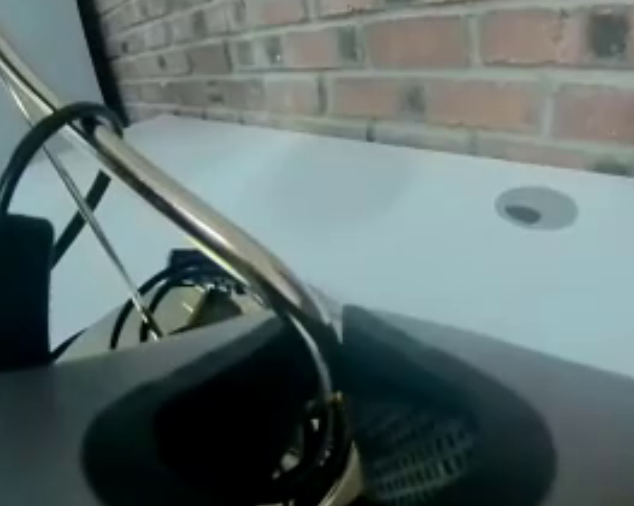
In this image, is the point at (558, 340) over 80 mm away from the camera? Answer: yep
Estimate the camera's range to the point at (191, 143). (in millimeters) Answer: roughly 510 mm
Along the camera's viewing axis, how much farther is the point at (280, 138) than the point at (468, 299) (millimeters)? Answer: roughly 264 mm
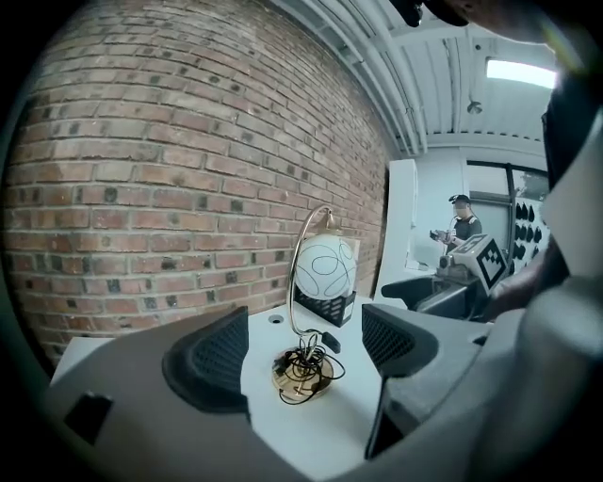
In this image, is the small round port near (274, 319) over 200 mm away from the camera? Answer: yep
Estimate the camera's range to the point at (405, 213). (in millimeters) Answer: roughly 1217 mm
Along the camera's viewing axis, how much farther is the point at (291, 120) than the point at (326, 267) (millimeters)? Answer: roughly 260 mm
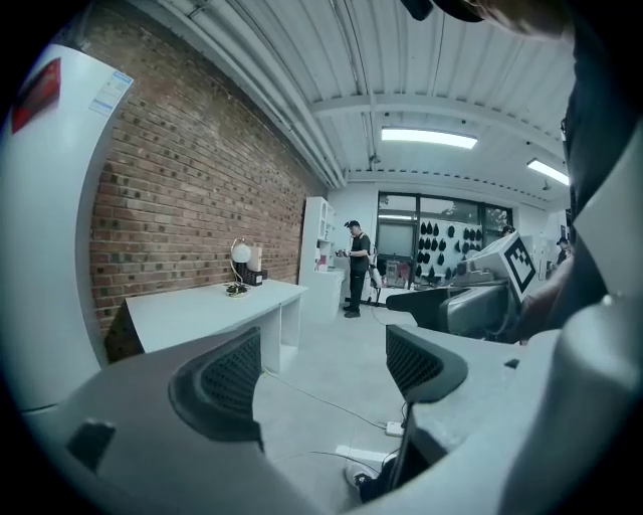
In this image, is the point at (212, 253) over 600 mm away from the camera? Answer: yep
Estimate the camera's range to the lamp near (239, 256). (in millimeters) Answer: roughly 941 mm
Along the camera's viewing axis, how much farther is the point at (279, 152) than the point at (186, 221) (millimeters)? Answer: roughly 792 mm
